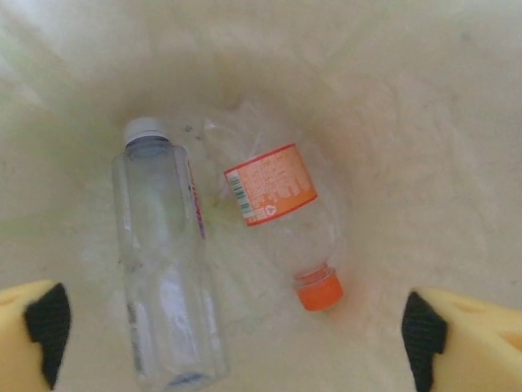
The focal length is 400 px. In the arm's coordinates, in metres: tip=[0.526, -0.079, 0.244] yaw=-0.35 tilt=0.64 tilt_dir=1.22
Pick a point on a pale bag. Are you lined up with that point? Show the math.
Pale bag: at (422, 114)
Spot straight below the gripper: (235, 253)
Error right in the image ≈ 0.076 m
Error up in the image ≈ 0.064 m
Image right, in the arm's axes = (cos(yaw), sin(yaw)) = (cos(-0.35), sin(-0.35)) = (0.939, -0.343)
Image up, in the arm's axes = (-sin(yaw), cos(yaw)) = (0.343, 0.939)
Move = error right · image right + error up · image up = 0.076 · (0.939, -0.343) + 0.064 · (0.343, 0.939) = (0.093, 0.034) m
New position = tip + move = (0.526, -0.079) + (0.093, 0.034) = (0.619, -0.045) m
Length of the move = √(0.093² + 0.034²) = 0.099 m
Lined up (within 0.02 m)? 0.099 ≥ 0.02, so no
